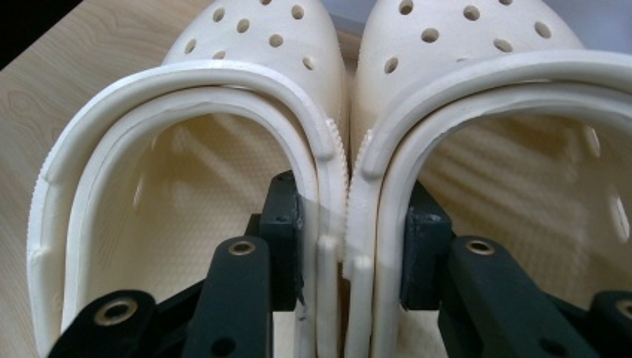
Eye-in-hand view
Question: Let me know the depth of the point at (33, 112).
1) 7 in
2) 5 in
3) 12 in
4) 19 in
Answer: 3) 12 in

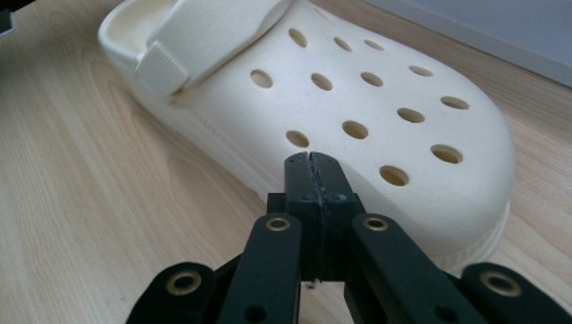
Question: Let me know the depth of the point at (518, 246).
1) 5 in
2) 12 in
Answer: 1) 5 in

